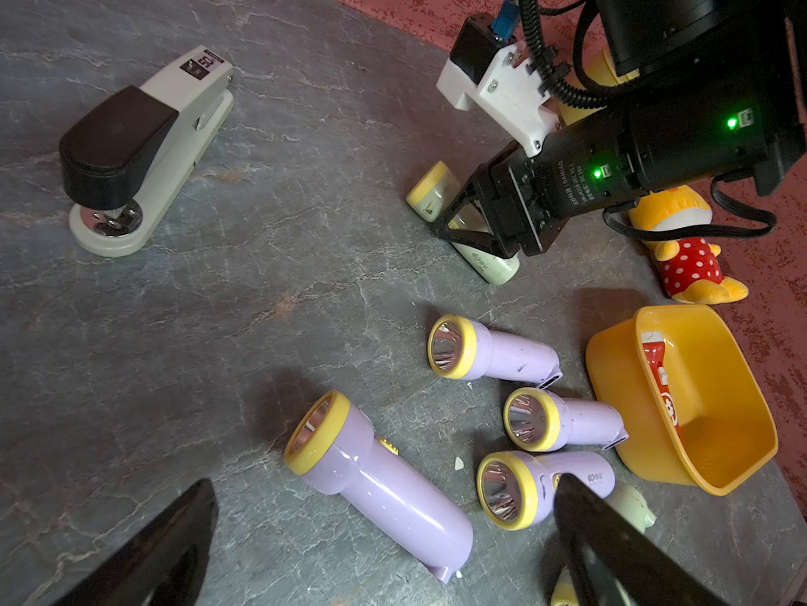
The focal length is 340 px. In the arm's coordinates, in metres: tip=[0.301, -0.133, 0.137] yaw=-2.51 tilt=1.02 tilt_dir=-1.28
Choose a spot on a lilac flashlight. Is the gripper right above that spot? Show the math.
Lilac flashlight: pixel (347, 461)
Spot straight below the gripper: (282, 488)
Gap right in the image ≈ 0.022 m
Gap up in the image ≈ 0.012 m
Image right, in the arm's axes = (cos(yaw), sin(yaw)) = (cos(-2.51), sin(-2.51)) = (-0.807, -0.590)
Image up, in the arm's axes = (-sin(yaw), cos(yaw)) = (0.590, -0.807)
Move = gap right · image right + gap up · image up = 0.022 · (-0.807, -0.590) + 0.012 · (0.590, -0.807) = (-0.011, -0.023) m
Goal = tip + move = (0.301, -0.133) + (-0.011, -0.023) = (0.290, -0.156) m
Distance to move = √((-0.011)² + (-0.023)²) = 0.025 m
Lined up (within 0.02 m)? 0.025 ≥ 0.02, so no
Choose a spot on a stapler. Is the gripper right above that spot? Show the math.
Stapler: pixel (132, 150)
Spot straight below the gripper: (282, 488)
Gap right in the image ≈ -0.102 m
Gap up in the image ≈ 0.137 m
Image right, in the arm's axes = (cos(yaw), sin(yaw)) = (cos(-2.51), sin(-2.51)) = (-0.807, -0.590)
Image up, in the arm's axes = (-sin(yaw), cos(yaw)) = (0.590, -0.807)
Move = gap right · image right + gap up · image up = -0.102 · (-0.807, -0.590) + 0.137 · (0.590, -0.807) = (0.163, -0.050) m
Goal = tip + move = (0.301, -0.133) + (0.163, -0.050) = (0.464, -0.183) m
Distance to move = √(0.163² + (-0.050)²) = 0.170 m
Lined up (within 0.02 m)? 0.170 ≥ 0.02, so no
